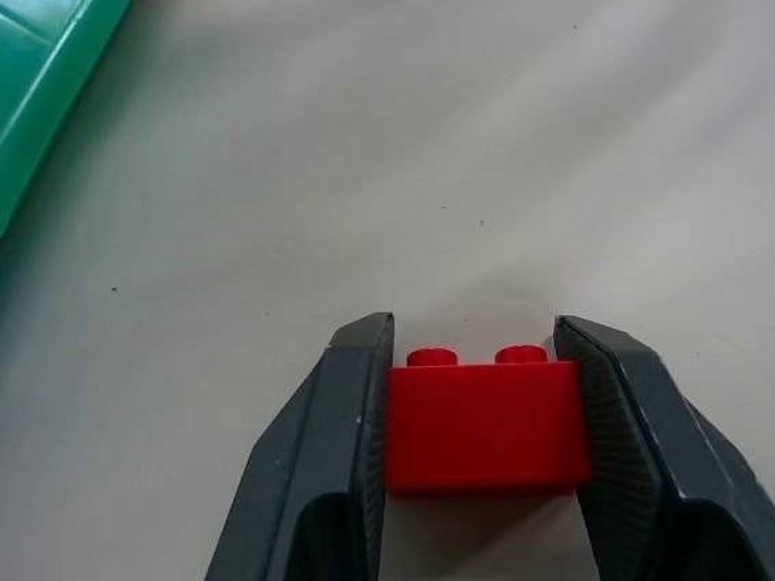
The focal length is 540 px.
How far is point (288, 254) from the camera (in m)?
0.117
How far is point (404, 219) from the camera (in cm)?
11.8
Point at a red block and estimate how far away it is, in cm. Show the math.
Location: (488, 424)
Edges: (487, 363), (487, 496)
Apparent span = 496 - 363 = 133 px
Actual span: about 2.2 cm
Distance from the camera = focal length * actual span / apparent span = 540 * 2.2 / 133 = 8.9 cm
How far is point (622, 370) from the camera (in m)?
0.078
